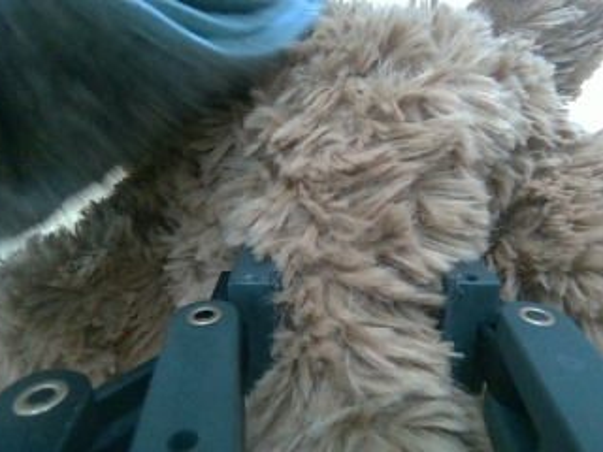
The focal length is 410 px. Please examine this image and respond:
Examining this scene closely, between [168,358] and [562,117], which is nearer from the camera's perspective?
[168,358]

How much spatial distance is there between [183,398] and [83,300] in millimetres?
65

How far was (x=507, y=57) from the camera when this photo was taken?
0.321 feet

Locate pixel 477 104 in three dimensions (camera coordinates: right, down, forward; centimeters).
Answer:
(4.0, -2.7, 9.1)

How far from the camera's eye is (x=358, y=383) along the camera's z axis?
7.4 centimetres

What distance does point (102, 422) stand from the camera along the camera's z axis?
0.06m

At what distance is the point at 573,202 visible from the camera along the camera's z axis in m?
0.09

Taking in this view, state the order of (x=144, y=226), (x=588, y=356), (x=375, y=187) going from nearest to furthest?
(x=588, y=356) < (x=375, y=187) < (x=144, y=226)

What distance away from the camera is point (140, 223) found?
0.12 meters

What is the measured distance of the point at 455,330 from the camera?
7.9cm

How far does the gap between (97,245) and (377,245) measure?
0.258 feet

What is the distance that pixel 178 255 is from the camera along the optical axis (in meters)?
0.10

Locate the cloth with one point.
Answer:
[34,104]

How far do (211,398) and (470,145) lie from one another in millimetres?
70

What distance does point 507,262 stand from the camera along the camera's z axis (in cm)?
9.6

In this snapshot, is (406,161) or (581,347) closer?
(581,347)

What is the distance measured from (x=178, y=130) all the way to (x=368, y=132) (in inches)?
2.03

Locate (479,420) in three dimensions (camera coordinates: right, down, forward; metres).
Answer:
(0.033, 0.037, 0.076)
